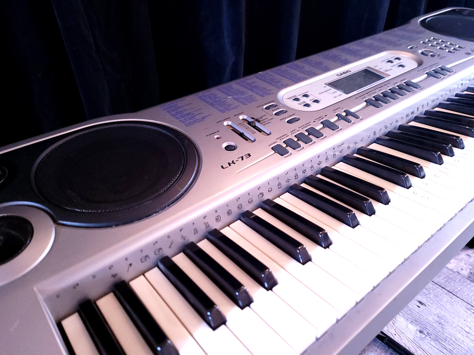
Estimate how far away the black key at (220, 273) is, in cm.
30.3
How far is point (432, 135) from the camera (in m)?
0.47
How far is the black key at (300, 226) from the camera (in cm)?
35.2
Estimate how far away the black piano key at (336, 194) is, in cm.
38.5
